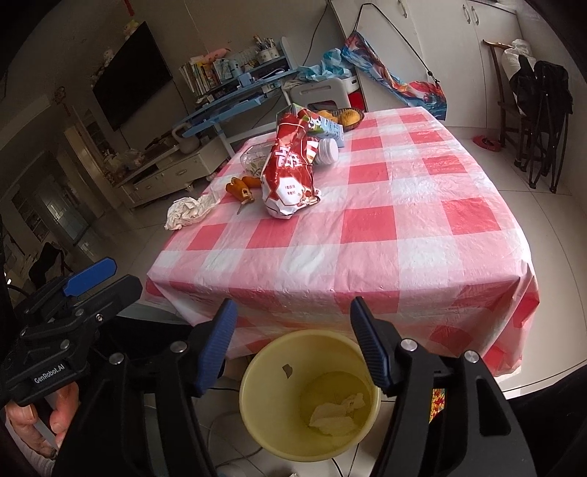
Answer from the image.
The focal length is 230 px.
The range from the camera to the yellow bin seen at [256, 421] is 27.3 centimeters.
The range from the camera to the surface at [153, 90] is 134.3 centimeters.
The range from the camera to the bench seen at [403, 235] is 19.3 centimeters.
